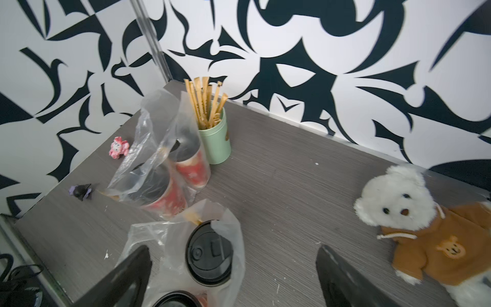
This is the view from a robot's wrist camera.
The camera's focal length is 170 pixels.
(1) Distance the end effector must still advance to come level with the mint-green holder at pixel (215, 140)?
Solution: 36.5 centimeters
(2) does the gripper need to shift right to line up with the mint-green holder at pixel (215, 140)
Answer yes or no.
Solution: No
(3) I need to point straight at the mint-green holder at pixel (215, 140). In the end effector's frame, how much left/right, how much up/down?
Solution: 5.9 centimeters left / 8.4 centimeters down
